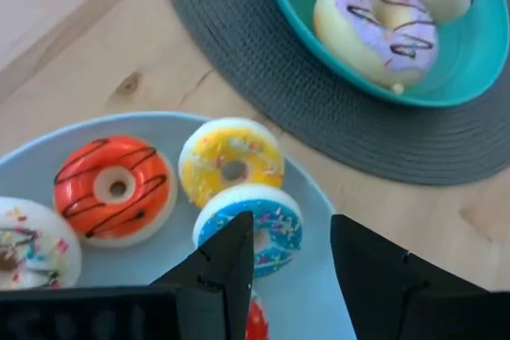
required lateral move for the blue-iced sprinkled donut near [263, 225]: Left.
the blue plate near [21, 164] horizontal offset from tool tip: Left: 11 centimeters.
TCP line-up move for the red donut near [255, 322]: Left: 2 centimeters and down: 5 centimeters.
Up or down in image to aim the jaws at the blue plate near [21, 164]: Up.
